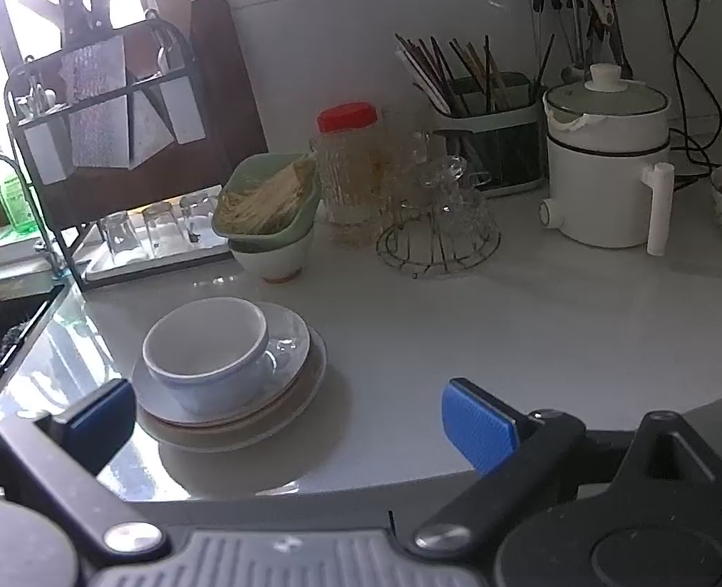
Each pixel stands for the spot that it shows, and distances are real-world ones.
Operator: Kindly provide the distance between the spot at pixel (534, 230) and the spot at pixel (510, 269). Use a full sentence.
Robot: Going straight from the spot at pixel (534, 230) to the spot at pixel (510, 269) covers 10.5 centimeters.
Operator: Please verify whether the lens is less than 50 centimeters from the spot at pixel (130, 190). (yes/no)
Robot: no
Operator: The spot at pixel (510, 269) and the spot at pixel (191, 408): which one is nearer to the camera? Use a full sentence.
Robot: Between the spot at pixel (191, 408) and the spot at pixel (510, 269), the nearer to the camera turns out to be the spot at pixel (191, 408).
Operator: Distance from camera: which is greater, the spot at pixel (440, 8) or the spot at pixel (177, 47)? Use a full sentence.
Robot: Of the spot at pixel (440, 8) and the spot at pixel (177, 47), the more remote from the camera is the spot at pixel (440, 8).
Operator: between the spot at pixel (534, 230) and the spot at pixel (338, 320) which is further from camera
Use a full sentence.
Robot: Given the spot at pixel (534, 230) and the spot at pixel (338, 320), the farther one from the lens is the spot at pixel (534, 230).
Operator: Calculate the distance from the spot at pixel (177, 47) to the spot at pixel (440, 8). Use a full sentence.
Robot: The segment joining the spot at pixel (177, 47) and the spot at pixel (440, 8) has a length of 41.1 centimeters.
